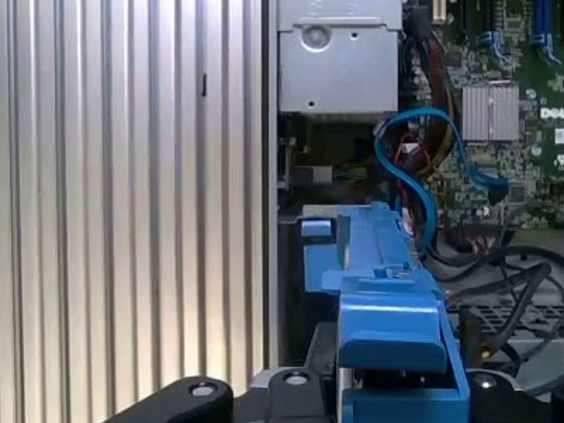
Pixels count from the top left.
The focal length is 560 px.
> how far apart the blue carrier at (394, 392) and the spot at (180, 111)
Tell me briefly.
38.1 centimetres or so.
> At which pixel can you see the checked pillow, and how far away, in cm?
This photo doesn't show any checked pillow.
